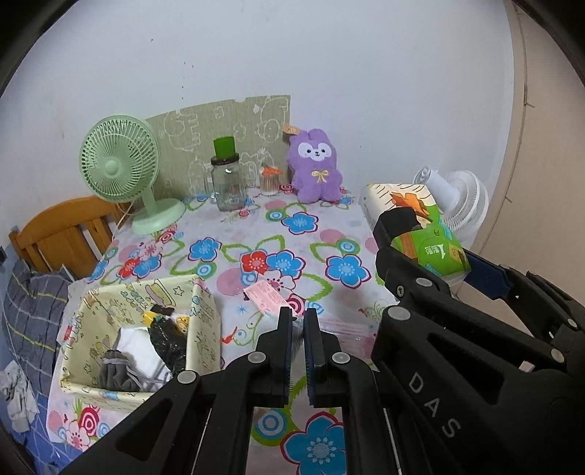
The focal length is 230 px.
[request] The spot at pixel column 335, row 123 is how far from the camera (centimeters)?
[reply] 58.4 centimeters.
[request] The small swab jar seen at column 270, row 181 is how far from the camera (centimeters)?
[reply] 58.7 centimeters.
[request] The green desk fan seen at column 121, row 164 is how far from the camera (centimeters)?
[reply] 33.4 centimeters.
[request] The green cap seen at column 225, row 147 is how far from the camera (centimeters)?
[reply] 46.4 centimeters.
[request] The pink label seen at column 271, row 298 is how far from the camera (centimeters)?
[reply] 33.2 centimeters.
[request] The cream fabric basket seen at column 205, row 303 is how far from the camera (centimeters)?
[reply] 24.4 centimeters.
